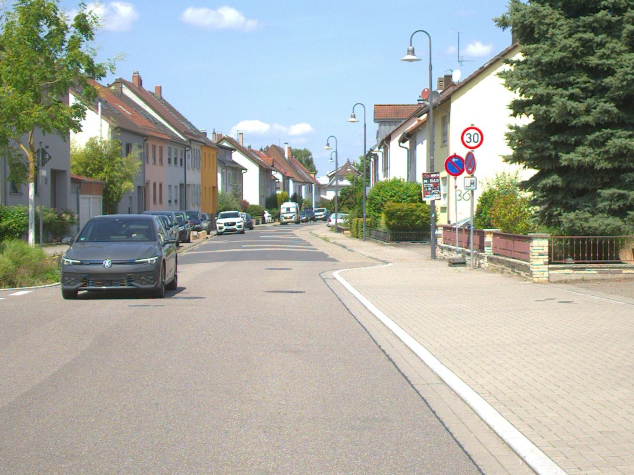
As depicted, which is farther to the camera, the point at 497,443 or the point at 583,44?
the point at 583,44

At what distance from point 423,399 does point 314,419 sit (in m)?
1.46

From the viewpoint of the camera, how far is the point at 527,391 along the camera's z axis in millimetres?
12463

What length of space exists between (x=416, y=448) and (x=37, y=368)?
6.11 metres

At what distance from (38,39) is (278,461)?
26405mm

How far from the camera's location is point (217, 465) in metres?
9.02

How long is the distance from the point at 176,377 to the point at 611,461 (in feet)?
18.7

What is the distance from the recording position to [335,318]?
21.6 m

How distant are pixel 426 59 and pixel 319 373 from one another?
32.8m

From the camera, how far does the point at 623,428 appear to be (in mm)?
10316

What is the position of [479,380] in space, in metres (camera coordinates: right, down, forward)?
(1.46, 1.28, 13.41)

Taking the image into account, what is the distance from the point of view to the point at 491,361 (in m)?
15.1

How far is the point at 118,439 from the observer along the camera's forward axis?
10047 millimetres

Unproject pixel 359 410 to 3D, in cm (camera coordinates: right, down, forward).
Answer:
(33, 134, 1159)

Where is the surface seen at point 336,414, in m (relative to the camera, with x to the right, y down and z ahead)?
(0.15, 1.35, 11.43)

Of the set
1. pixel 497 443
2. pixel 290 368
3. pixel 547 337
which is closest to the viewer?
pixel 497 443

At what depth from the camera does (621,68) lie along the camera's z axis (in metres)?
30.8

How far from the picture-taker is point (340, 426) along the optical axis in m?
10.7

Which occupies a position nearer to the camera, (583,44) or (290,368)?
(290,368)

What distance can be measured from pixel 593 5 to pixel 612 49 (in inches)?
49.5

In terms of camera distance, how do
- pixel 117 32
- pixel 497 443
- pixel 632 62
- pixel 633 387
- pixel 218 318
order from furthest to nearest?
pixel 117 32, pixel 632 62, pixel 218 318, pixel 633 387, pixel 497 443

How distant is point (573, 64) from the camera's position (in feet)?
103

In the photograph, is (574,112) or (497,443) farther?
(574,112)
